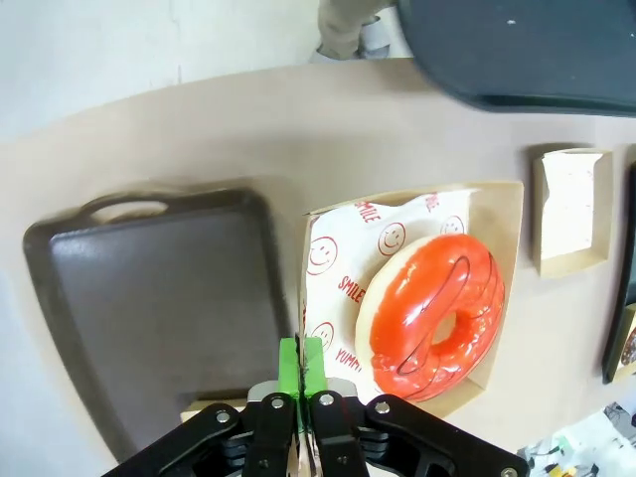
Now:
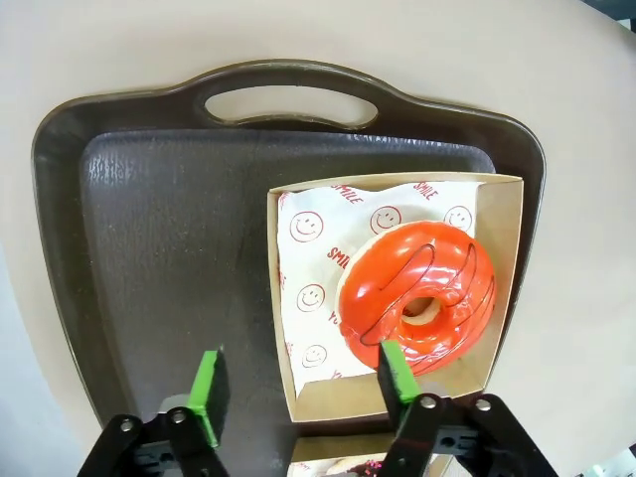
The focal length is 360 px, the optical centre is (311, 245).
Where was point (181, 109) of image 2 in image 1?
[79, 222]
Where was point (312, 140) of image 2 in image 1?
[143, 224]
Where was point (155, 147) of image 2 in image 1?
[75, 241]
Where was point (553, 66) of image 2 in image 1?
[292, 126]
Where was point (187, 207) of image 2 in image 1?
[96, 269]
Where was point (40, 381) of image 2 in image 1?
[44, 385]
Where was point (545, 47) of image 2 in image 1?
[282, 115]
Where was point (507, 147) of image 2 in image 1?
[249, 201]
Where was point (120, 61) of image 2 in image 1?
[50, 198]
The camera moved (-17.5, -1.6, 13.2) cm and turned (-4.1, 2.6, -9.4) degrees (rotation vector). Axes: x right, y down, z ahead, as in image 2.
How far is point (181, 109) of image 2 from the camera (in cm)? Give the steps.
Match in image 1: (79, 222)
Lens distortion: too large to triangulate
Depth by eye: about 16.6 cm
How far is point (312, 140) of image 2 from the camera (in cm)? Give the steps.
Match in image 1: (143, 224)
Lens distortion: too large to triangulate
Depth by eye: about 18.8 cm
